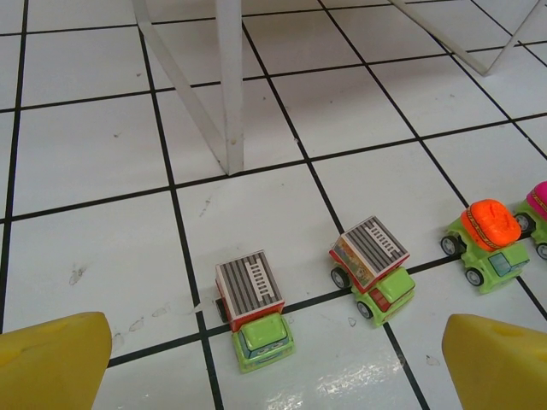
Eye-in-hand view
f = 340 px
Is the grey-topped truck at column 254, row 310 nearer the camera than pixel column 79, row 270, or is it the reverse?

grey-topped truck at column 254, row 310

depth of pixel column 238, row 115
In inches, please. Digits only.

7.6

From the camera, how far is pixel column 279, row 142? In inches, please. Digits only.

10.3

Pixel column 333, row 182 vs pixel column 463, row 109: is the first one farther from the camera? Reply YES or NO.

NO

Tell me the distance from the viewpoint to pixel column 126, row 162. In inches, please. Digits only.

9.3

How far does pixel column 393, row 152 lie from the point of view of this shot? In inches, please. Digits only.

10.5

